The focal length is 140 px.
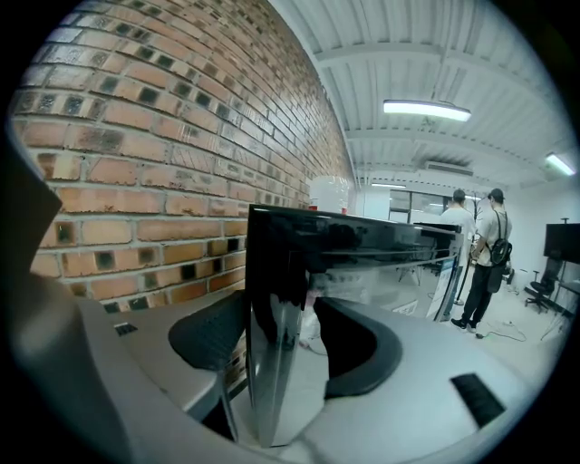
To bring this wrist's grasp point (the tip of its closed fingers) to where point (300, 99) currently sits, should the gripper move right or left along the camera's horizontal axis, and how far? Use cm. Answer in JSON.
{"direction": "right", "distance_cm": 9.4}

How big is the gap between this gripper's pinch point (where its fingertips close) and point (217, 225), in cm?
35.4

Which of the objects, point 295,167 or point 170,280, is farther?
point 295,167

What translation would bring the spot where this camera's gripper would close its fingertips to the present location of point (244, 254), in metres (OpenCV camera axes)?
(-0.156, 0.057, 0.393)

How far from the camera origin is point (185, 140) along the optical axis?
0.264 metres

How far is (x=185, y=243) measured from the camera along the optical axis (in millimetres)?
309

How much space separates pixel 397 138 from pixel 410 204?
3.476 meters

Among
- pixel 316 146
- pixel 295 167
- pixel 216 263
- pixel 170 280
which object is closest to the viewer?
pixel 170 280

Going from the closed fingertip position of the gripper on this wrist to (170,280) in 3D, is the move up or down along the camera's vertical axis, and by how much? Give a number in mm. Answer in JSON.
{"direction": "down", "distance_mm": 90}

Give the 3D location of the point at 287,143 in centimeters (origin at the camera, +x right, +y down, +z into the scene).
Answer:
(0.4, -42.8, 65.3)

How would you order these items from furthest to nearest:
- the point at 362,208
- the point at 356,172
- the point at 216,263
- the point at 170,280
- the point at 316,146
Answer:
the point at 362,208
the point at 356,172
the point at 316,146
the point at 216,263
the point at 170,280

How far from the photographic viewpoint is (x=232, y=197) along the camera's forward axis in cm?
42.6

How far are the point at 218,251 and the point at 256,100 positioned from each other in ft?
1.948

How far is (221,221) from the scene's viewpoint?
402 mm

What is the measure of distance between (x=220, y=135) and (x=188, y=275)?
418mm

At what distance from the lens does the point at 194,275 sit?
0.335 m

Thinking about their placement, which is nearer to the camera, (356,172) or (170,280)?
(170,280)

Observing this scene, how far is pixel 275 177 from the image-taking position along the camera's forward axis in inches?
23.72

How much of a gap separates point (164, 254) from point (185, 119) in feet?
1.133

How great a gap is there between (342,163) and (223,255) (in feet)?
7.267

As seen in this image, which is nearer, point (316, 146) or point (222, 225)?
point (222, 225)

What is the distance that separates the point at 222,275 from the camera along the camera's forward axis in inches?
16.60

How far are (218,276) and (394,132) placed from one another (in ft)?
11.237

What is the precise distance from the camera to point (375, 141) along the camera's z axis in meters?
2.528

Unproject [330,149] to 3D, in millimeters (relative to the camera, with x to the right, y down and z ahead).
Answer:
(470, -827, 1332)

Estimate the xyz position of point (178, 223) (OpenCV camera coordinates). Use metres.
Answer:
(-0.271, -0.005, 0.291)

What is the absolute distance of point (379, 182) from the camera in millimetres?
4348
